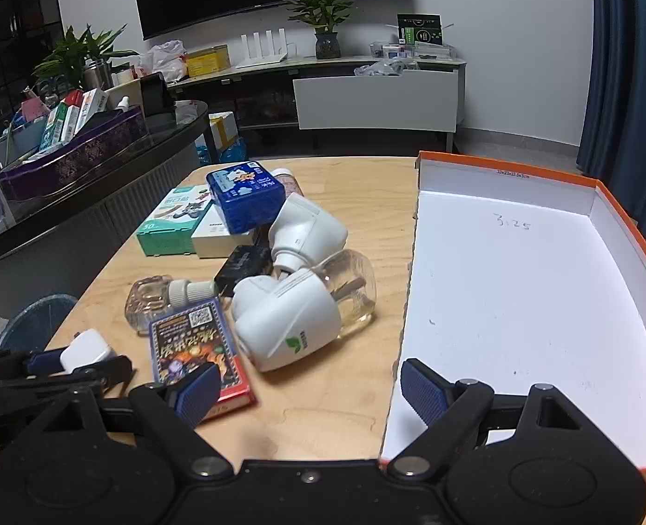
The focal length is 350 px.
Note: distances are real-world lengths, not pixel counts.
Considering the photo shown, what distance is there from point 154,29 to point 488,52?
1.692m

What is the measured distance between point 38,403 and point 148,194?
517 millimetres

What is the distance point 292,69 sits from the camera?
1.248 meters

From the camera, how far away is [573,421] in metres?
0.064

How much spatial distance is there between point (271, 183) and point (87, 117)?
511mm

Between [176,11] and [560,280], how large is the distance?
195.1 cm

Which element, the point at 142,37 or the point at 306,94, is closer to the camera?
the point at 306,94

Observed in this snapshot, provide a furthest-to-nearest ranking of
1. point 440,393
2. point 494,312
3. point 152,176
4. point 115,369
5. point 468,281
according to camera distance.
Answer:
point 152,176
point 468,281
point 494,312
point 115,369
point 440,393

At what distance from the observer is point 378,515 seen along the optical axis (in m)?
0.043

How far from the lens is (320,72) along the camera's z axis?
122.9cm

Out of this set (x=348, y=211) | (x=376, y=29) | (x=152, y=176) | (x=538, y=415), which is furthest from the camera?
(x=376, y=29)

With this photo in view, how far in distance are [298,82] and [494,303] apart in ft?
3.832

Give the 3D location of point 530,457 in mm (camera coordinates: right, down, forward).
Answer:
(41, 37, 51)

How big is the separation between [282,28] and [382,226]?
152.1 centimetres

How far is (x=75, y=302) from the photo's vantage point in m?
0.450

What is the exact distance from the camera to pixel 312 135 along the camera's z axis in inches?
65.75

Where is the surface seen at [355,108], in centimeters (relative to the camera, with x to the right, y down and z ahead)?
(12.2, -57.1, 119.0)

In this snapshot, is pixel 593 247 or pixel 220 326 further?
pixel 593 247

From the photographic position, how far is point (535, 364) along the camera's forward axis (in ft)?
0.633

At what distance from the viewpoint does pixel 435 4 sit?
3.909 ft

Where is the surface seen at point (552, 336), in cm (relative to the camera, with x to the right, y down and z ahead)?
(16.8, 5.1, 20.8)

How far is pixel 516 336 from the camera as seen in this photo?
8.37 inches

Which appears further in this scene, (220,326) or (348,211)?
(348,211)
